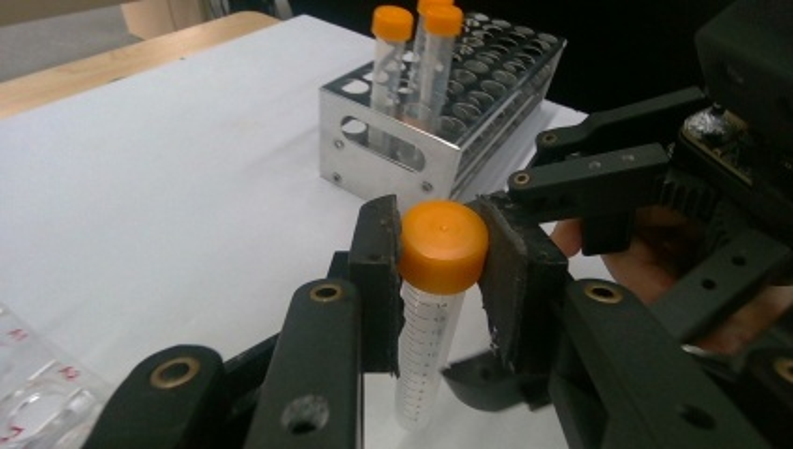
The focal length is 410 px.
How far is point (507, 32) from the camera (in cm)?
37.8
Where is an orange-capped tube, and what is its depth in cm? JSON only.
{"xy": [438, 260], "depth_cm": 9.2}
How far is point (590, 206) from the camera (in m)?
0.14
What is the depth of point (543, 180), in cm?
14.0
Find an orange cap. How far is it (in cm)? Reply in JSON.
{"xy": [391, 19], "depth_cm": 21.5}
